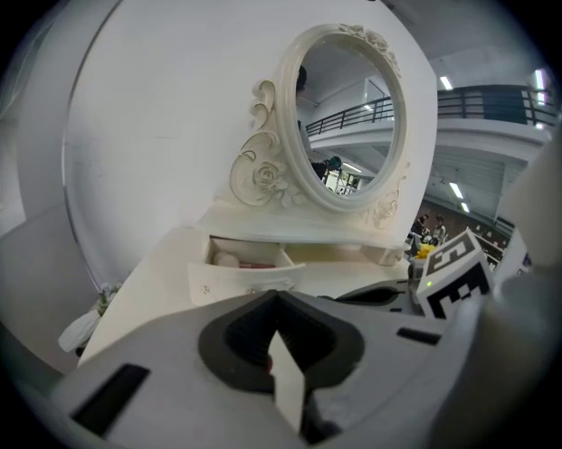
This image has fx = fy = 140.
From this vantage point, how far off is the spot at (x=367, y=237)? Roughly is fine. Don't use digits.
Three hundred ninety-four millimetres.

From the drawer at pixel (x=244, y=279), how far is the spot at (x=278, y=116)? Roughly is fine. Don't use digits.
Three hundred thirty-eight millimetres.

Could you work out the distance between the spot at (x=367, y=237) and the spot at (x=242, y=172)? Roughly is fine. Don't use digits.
Four hundred thirteen millimetres.

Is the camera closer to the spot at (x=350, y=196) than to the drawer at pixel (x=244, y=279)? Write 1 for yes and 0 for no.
0

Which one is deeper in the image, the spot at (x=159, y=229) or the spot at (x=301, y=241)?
The spot at (x=159, y=229).

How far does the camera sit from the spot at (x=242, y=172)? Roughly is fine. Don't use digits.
Three hundred two millimetres.

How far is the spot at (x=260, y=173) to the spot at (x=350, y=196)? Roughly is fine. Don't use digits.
Three hundred eleven millimetres.

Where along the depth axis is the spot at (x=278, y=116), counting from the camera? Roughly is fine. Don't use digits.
Two hundred sixty-four millimetres.

